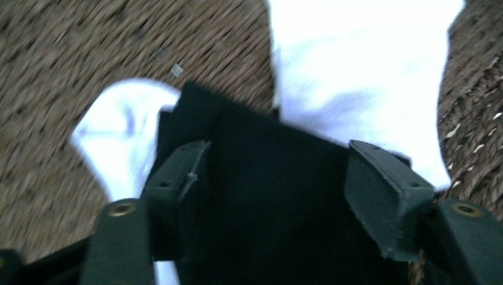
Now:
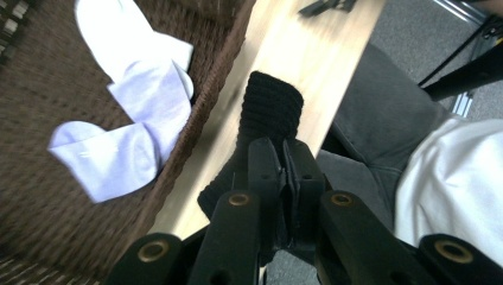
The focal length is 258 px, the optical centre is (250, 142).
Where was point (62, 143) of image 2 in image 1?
[107, 129]
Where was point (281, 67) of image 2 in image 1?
out of view
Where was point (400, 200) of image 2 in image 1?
out of view
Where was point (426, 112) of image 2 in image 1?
out of view
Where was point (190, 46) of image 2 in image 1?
[460, 5]
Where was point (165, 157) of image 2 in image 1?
hidden
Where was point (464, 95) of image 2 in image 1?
out of view
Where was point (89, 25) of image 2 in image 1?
out of view
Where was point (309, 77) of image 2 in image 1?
out of view
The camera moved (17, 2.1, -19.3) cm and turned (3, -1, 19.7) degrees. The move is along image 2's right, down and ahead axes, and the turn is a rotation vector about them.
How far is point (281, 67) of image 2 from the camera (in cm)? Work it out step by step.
In image 1: out of view, so can't triangulate
Depth by eye ~ 38.2 cm
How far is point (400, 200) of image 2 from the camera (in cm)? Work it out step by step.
In image 1: out of view, so can't triangulate
Depth by eye ~ 47.2 cm
